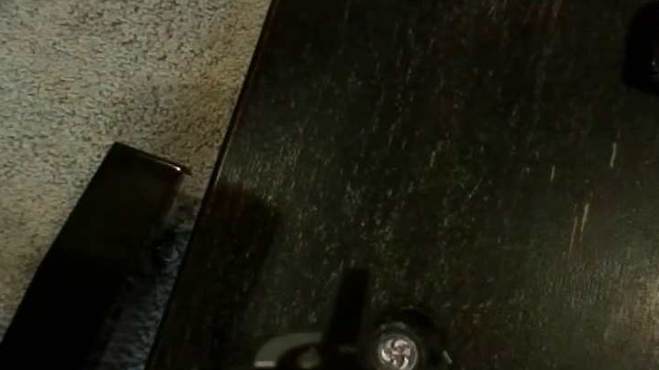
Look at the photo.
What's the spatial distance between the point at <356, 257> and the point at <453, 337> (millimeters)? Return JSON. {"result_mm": 65}
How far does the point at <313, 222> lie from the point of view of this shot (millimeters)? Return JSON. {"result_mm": 350}
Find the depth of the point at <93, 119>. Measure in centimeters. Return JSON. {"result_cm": 78.6}
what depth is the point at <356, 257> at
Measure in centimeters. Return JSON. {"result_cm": 34.5}
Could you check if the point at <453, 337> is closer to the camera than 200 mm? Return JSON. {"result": false}
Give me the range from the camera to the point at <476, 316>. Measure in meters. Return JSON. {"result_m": 0.336}
